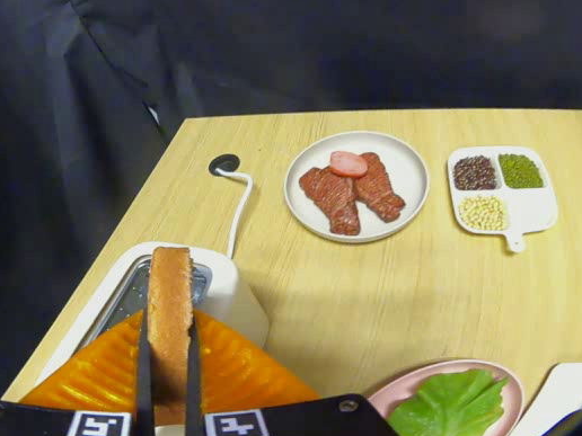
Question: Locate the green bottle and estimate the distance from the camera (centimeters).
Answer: Green bottle not visible

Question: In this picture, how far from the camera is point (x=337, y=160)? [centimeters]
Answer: About 53.7 centimetres

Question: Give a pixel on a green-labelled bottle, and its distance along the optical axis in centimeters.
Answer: Not in frame

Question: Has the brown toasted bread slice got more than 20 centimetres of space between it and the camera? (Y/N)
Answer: N

